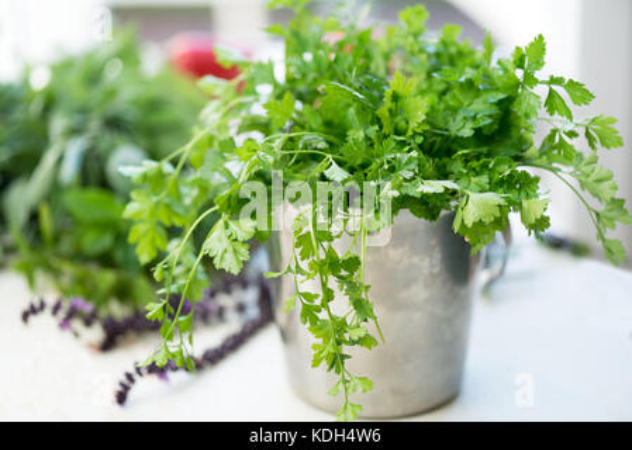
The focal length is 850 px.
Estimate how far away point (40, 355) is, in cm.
53.1
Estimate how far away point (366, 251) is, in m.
0.40
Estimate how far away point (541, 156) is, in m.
0.40
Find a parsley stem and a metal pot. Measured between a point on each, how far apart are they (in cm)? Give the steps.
Parsley stem: pixel (327, 305), depth ≈ 36.2 cm
Metal pot: pixel (404, 317), depth ≈ 41.2 cm
Gap across the image ≈ 4.0 cm
Depth gap = 41.2 - 36.2 = 5.0 cm
Total distance = √(gap across the image² + depth gap²) = √(4.0² + 5.0²) = 6.4 cm
